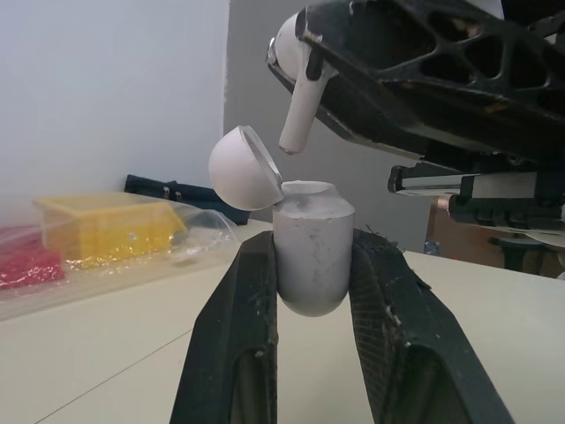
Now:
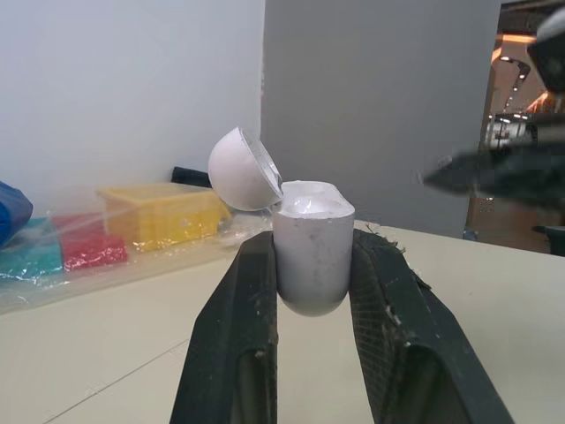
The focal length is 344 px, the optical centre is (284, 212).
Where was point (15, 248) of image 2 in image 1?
out of view
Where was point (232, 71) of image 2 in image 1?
[192, 77]
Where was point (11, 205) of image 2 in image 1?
out of view
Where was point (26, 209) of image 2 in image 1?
out of view
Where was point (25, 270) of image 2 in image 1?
out of view
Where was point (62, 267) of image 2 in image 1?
out of view
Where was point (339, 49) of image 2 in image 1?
hidden
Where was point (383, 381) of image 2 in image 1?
on the gripper
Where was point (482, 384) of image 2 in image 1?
on the gripper
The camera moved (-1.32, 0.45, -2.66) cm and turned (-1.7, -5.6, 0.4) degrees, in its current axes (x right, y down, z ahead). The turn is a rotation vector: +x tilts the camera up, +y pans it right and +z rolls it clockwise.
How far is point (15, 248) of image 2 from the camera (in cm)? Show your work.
Same point in image 1: out of view, so can't triangulate
Depth by eye ~ 38.7 cm
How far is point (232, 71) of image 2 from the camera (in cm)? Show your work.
Same point in image 1: (192, 77)
Lens distortion: small
With the camera's turn undone = (192, 77) rotated by (1.7, 5.6, -0.4) degrees = (225, 69)
Parallax in x = 225 - 232 = -7 px, too small to triangulate
Depth by eye ~ 87.2 cm
